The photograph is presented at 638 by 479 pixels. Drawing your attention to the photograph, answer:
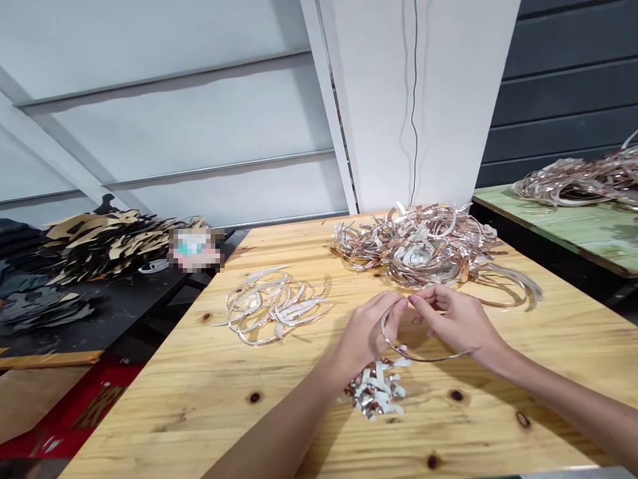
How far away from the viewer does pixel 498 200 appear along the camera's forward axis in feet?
2.145

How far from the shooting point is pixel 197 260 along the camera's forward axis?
69.5 centimetres

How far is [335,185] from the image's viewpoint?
0.775 m

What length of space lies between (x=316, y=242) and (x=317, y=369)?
18.24 inches

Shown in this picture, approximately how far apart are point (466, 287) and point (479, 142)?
62.0 cm

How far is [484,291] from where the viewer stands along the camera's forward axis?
1.202 ft

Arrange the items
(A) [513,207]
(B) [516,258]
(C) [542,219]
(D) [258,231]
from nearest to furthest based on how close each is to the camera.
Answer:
(B) [516,258] → (C) [542,219] → (A) [513,207] → (D) [258,231]

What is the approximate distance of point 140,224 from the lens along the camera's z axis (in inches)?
32.07

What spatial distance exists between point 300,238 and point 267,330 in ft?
1.321

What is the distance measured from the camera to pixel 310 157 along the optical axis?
2.427 feet

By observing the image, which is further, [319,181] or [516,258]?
[319,181]

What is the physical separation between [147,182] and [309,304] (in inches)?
35.86

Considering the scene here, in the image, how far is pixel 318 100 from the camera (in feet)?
1.896

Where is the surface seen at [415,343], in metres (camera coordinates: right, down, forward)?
(0.166, 0.238, 0.341)

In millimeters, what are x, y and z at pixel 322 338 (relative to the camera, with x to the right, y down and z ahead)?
(6, 228, 361)

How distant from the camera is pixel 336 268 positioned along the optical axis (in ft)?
1.743

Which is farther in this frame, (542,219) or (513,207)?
(513,207)

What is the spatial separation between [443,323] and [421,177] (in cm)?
67.3

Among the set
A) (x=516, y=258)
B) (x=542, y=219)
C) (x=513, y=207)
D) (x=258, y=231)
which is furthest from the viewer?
(x=258, y=231)

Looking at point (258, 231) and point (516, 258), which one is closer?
point (516, 258)

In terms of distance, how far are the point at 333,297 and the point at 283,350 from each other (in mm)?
147

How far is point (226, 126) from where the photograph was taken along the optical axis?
734 mm

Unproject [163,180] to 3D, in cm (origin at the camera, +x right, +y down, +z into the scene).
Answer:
(-58.7, -30.3, 88.1)
